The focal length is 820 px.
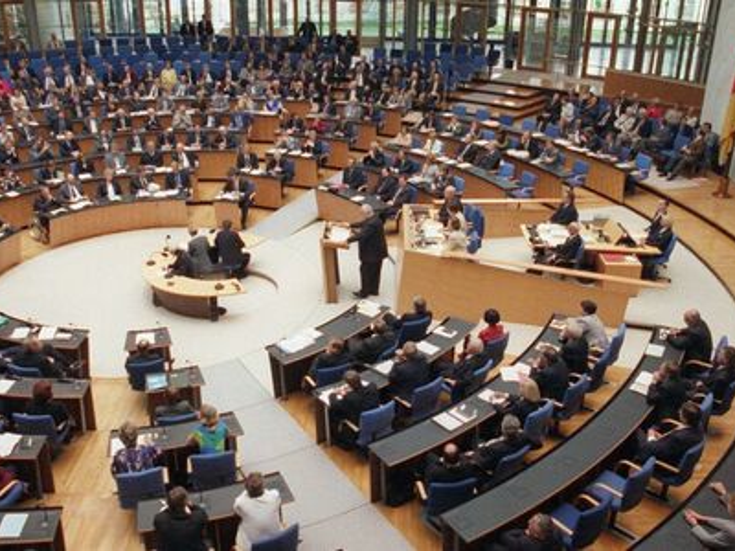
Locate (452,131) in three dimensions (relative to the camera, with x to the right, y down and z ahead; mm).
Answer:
(2110, -3577, 20294)

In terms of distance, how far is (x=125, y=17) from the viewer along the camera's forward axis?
30949mm

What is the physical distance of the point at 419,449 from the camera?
777 centimetres

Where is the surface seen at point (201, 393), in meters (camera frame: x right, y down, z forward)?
(-2.07, 1.48, 10.11)

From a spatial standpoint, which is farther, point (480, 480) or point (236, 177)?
point (236, 177)

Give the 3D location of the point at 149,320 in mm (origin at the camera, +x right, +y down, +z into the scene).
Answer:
(-3437, 710, 12777)

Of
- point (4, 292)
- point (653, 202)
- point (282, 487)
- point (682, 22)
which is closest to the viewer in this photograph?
point (282, 487)

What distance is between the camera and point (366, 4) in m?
30.2

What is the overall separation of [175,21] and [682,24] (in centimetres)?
1836

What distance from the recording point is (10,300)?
13.5 m

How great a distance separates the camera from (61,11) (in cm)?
3002

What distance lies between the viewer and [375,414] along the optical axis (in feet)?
27.1

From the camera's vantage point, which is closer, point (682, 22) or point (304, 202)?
point (304, 202)

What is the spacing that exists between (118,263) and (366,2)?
18.4m

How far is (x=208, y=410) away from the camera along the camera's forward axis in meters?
7.71

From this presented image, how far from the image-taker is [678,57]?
2252 cm

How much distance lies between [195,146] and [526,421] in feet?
44.7

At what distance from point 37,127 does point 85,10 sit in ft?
39.7

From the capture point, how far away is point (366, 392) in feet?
28.2

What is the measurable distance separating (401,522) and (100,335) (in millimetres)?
6412

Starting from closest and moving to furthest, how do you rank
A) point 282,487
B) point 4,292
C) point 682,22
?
point 282,487 < point 4,292 < point 682,22

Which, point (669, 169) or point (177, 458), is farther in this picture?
point (669, 169)

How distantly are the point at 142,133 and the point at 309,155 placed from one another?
14.3 ft
